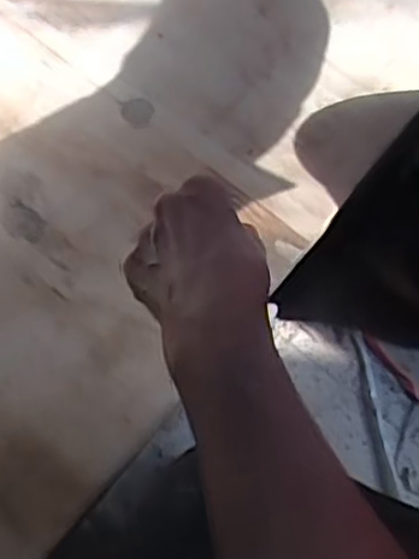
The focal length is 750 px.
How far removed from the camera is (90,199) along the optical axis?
0.575 meters

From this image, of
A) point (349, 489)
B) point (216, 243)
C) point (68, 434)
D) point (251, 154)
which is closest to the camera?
point (349, 489)

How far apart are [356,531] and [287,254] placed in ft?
0.846

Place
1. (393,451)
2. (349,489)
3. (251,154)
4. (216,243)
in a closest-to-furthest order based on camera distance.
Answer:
(349,489)
(216,243)
(251,154)
(393,451)

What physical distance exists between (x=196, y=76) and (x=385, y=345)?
40.3cm

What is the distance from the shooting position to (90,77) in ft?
2.014

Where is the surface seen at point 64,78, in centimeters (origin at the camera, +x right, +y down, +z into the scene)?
(-12.2, -16.8, 61.5)

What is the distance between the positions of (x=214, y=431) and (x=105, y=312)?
0.730 ft

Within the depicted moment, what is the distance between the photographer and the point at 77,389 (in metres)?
0.525

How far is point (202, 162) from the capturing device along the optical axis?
1.894 feet

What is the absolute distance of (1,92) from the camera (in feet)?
2.043

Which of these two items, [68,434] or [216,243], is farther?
[68,434]

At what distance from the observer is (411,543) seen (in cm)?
41.3

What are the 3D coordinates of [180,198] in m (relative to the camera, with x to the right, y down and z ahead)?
(-0.016, -0.045, 0.409)

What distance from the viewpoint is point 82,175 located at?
0.583 metres

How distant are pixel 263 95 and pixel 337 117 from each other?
65mm

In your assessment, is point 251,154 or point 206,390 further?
point 251,154

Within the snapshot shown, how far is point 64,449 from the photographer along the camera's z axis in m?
0.509

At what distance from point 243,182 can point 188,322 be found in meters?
0.215

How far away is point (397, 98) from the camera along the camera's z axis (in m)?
0.579

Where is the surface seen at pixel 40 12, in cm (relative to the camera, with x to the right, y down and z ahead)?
(-15.5, -24.3, 65.7)

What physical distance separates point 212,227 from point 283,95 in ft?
0.758
